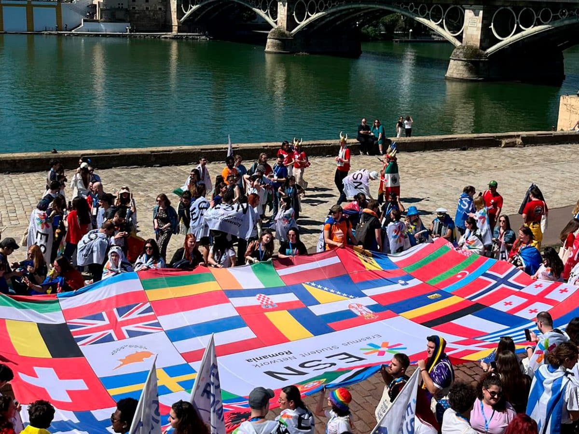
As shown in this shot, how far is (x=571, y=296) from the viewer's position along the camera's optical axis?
29.7ft

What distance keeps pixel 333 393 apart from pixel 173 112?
3782 cm

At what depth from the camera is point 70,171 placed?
725 inches

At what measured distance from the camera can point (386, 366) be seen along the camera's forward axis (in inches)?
262

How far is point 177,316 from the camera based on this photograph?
28.0 ft

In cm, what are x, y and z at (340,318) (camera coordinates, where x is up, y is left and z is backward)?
(-114, -57, -877)

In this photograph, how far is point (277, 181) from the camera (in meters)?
14.5

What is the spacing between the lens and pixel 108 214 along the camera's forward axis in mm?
11617

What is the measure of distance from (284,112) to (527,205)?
105ft

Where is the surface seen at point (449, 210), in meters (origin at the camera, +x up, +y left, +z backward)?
(0.13, -3.30, -16.14)

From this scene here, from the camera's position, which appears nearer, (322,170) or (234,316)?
(234,316)

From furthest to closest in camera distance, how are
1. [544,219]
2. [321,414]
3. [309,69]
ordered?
[309,69], [544,219], [321,414]

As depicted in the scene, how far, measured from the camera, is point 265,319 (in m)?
8.68

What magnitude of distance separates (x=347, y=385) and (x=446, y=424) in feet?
5.39

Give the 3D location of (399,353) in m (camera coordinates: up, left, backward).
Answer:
(-1.17, -0.94, -6.73)

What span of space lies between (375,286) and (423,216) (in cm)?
612

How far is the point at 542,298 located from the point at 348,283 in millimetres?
2307

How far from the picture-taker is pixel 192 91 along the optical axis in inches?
1991

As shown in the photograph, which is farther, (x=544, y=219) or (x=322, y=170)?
(x=322, y=170)

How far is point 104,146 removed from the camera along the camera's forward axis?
33938mm

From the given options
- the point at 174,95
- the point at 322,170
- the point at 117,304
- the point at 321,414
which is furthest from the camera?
the point at 174,95

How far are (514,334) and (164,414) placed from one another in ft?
12.9
